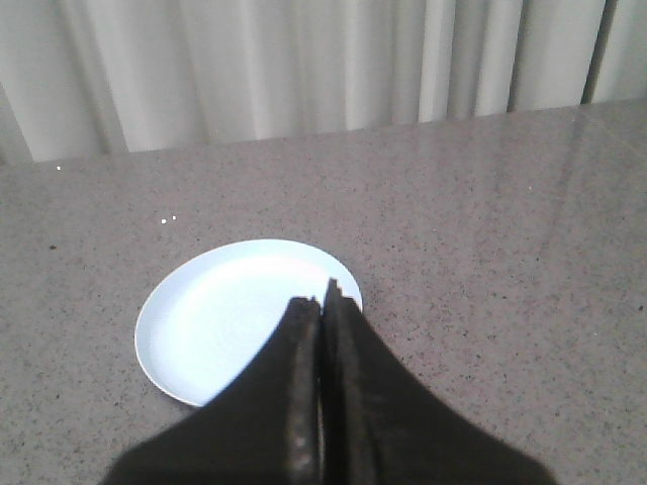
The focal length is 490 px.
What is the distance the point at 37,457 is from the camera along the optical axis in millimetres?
346

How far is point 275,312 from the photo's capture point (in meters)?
0.439

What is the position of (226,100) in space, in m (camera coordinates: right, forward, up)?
(-0.137, 0.701, 0.169)

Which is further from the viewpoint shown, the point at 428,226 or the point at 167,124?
the point at 167,124

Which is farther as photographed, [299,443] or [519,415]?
[519,415]

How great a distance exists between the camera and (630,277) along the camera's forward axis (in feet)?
1.446

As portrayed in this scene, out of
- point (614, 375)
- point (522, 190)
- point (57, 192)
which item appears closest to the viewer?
point (614, 375)

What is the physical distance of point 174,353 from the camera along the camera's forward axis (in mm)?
410

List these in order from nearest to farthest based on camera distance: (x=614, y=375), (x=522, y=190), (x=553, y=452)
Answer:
(x=553, y=452), (x=614, y=375), (x=522, y=190)

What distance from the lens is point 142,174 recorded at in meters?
0.660

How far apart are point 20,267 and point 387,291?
379mm

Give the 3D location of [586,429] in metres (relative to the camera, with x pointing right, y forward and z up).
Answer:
(0.174, 0.332, -0.139)

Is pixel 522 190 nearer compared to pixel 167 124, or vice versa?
pixel 522 190

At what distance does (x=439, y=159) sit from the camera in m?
0.640

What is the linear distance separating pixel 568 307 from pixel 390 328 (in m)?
0.150

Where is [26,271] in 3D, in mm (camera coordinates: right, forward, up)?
(-305, 512, -52)

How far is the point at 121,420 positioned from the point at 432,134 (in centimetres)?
52.0

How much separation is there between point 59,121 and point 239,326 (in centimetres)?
45.0

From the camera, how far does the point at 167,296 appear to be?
447mm

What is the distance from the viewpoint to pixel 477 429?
6.8 centimetres

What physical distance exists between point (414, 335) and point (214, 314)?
0.176 metres

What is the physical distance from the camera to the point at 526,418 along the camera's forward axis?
0.342 meters

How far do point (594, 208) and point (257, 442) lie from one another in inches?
21.73
